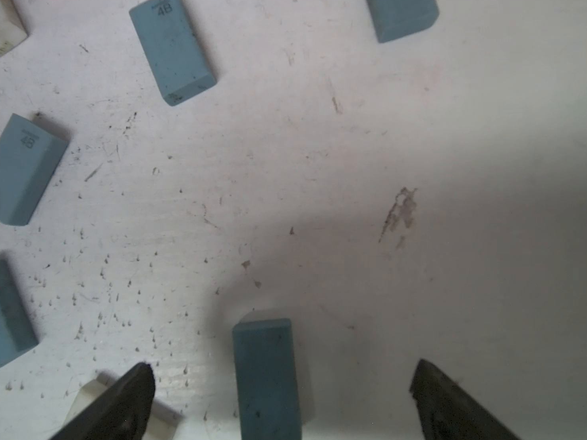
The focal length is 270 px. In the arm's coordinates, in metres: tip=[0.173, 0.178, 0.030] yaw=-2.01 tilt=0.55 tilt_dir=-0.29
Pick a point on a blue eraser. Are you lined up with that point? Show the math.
Blue eraser: pixel (267, 384)
Where the gripper would land: (286, 360)
Gap right in the image ≈ -0.008 m
Gap up in the image ≈ -0.009 m
Image right, in the arm's axes = (cos(yaw), sin(yaw)) = (cos(-2.01), sin(-2.01)) = (-0.425, -0.905)
Image up, in the arm's axes = (-sin(yaw), cos(yaw)) = (0.905, -0.425)
Move = gap right · image right + gap up · image up = -0.008 · (-0.425, -0.905) + (-0.009) · (0.905, -0.425) = (-0.005, 0.011) m
New position = tip + move = (0.173, 0.178) + (-0.005, 0.011) = (0.168, 0.189) m
Length of the move = √((-0.005)² + 0.011²) = 0.012 m
Lined up (within 0.02 m)? 0.012 < 0.02, so yes
